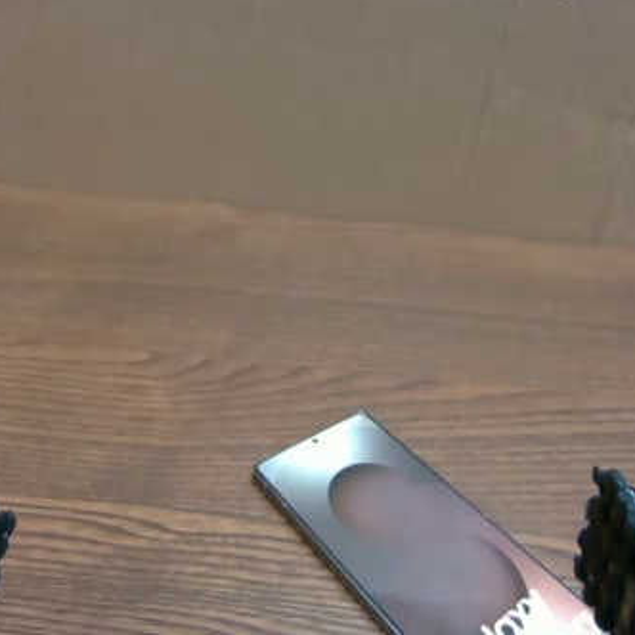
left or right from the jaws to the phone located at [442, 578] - right
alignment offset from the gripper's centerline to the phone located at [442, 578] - 6.4 cm right, then 16.0 cm down
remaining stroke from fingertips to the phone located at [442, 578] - 11.8 cm
